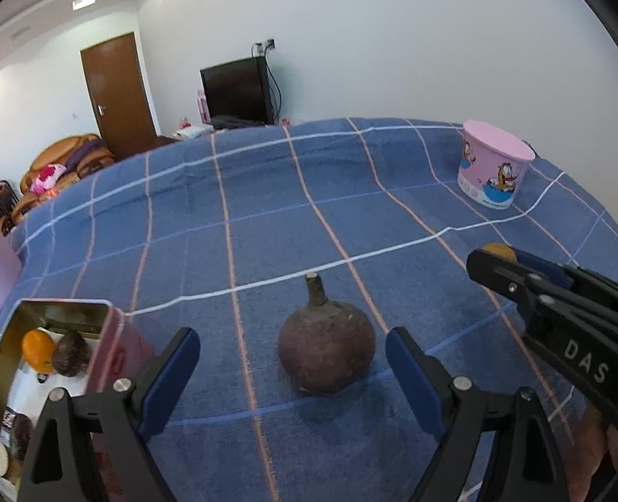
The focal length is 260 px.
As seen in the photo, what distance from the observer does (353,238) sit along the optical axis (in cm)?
22.1

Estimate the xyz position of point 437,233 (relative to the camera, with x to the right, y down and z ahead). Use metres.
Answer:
(0.119, -0.016, 0.219)

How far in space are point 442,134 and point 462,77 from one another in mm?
706

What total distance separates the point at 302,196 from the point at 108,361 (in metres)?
0.234

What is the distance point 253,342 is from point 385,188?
225 millimetres

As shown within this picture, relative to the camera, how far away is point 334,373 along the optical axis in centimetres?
10.6

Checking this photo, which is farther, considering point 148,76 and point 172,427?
point 148,76

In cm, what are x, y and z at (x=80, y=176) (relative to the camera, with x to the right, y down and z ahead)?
(-252.5, -88.0, 197.6)

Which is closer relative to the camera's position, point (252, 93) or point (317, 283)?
point (317, 283)

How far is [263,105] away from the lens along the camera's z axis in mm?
1325

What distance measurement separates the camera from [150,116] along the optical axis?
3127 mm

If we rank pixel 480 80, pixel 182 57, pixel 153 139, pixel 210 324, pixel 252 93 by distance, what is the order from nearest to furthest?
pixel 210 324 → pixel 480 80 → pixel 252 93 → pixel 182 57 → pixel 153 139

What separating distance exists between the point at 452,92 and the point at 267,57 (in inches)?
43.53

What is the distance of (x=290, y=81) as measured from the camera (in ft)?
4.182

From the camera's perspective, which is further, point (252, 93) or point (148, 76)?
point (148, 76)

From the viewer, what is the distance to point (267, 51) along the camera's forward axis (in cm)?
122.4

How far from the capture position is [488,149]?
0.222 metres

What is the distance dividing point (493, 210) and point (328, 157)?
0.213 meters

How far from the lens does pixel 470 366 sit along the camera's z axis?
12.6 centimetres

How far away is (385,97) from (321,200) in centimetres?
98.9

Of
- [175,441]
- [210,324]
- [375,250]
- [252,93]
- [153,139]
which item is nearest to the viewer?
[175,441]

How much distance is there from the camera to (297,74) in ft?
3.976

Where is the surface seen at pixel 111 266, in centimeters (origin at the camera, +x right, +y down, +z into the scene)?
(-20.0, 1.4, 20.8)
